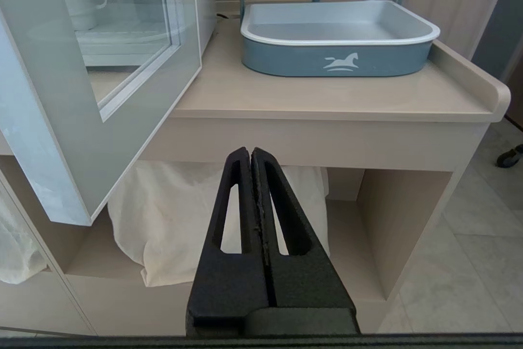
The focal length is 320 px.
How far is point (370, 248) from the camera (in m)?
0.85
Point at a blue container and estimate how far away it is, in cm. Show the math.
Location: (357, 46)
Edges: (244, 38), (436, 38)
Apparent size = 436 - 244 = 192 px
Real size ≈ 31.6 cm
Distance from the camera = focal length * real size / apparent size = 320 * 31.6 / 192 = 52.7 cm
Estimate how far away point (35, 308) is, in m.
0.97
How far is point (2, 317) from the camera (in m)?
1.03
